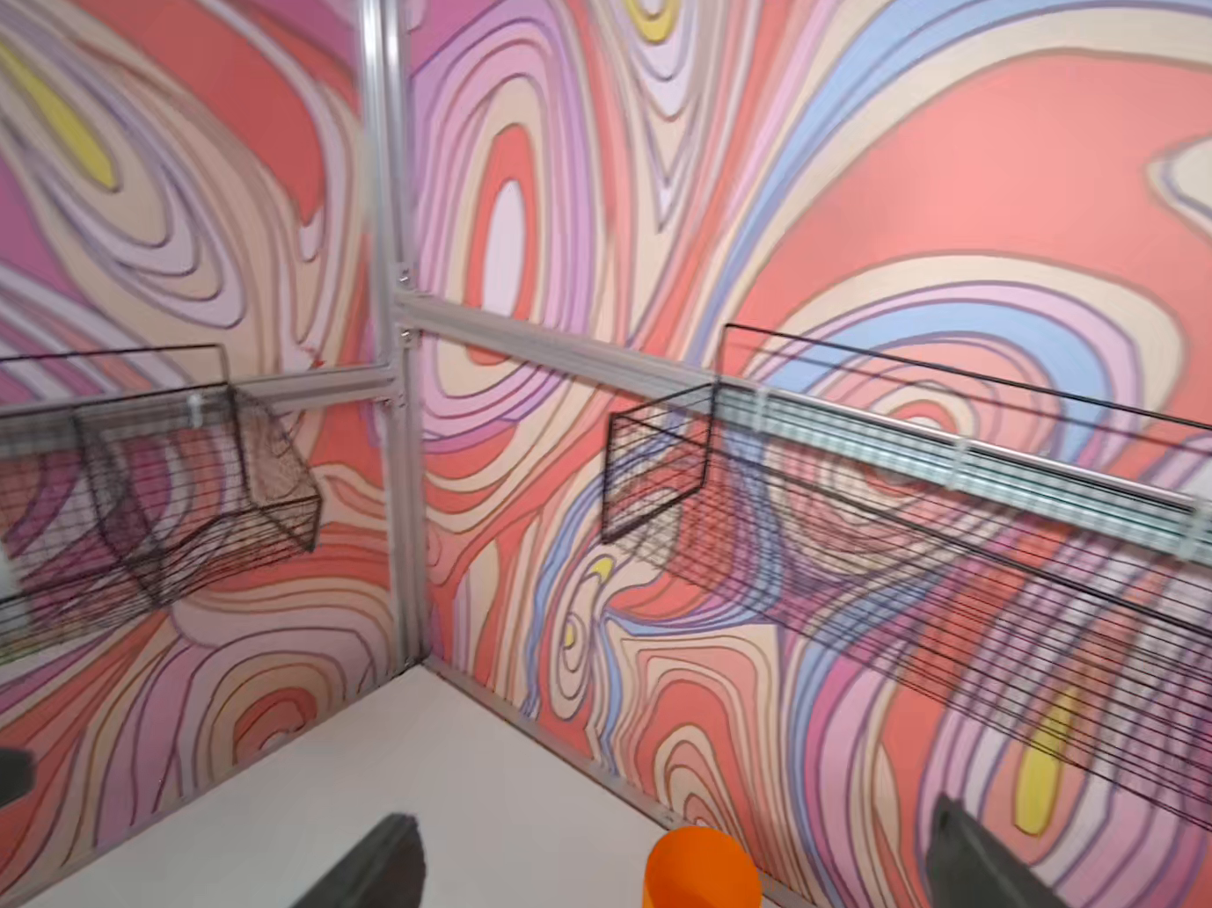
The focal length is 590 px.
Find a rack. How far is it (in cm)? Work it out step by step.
Pixel: (1061, 598)
Opposite edges: (945, 705), (1090, 398)
Apparent size = sqrt((1090 - 945)^2 + (705 - 398)^2) = 340 px
Physical size ≈ 25.2 cm
Distance from the camera = focal length * physical size / apparent size = 590 * 25.2 / 340 = 43.7 cm
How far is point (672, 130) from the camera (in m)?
0.505
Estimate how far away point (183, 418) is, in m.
0.537
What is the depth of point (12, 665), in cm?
51.3
